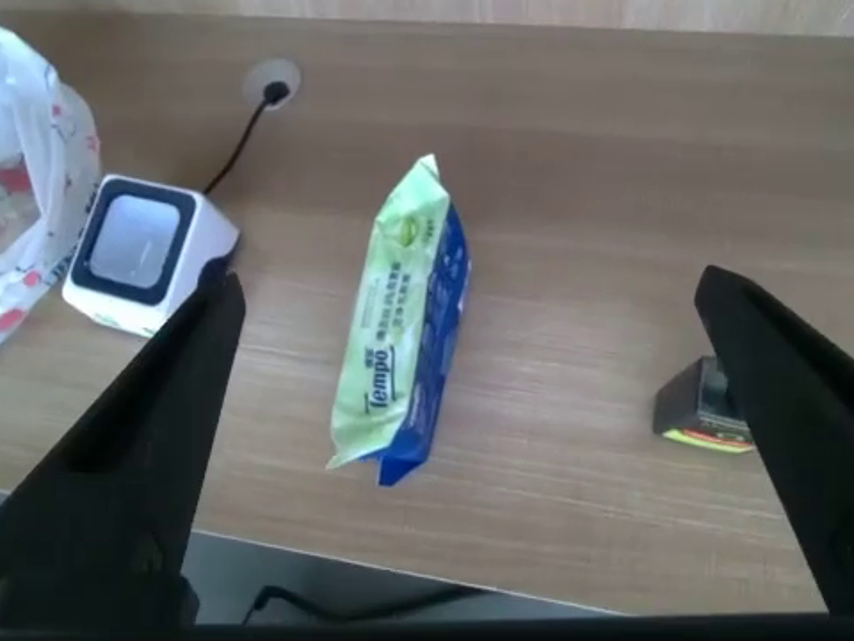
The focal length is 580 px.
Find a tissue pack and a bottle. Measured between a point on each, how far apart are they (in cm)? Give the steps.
Tissue pack: pixel (404, 330), depth ≈ 35.1 cm
Bottle: pixel (710, 406), depth ≈ 31.9 cm
Difference in the image plane ≈ 17.4 cm
Depth difference = 35.1 - 31.9 = 3.2 cm
Total distance = √(difference in the image plane² + depth difference²) = √(17.4² + 3.2²) = 17.7 cm
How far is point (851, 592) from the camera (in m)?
0.08
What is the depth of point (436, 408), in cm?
42.3
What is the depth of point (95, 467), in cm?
7.7
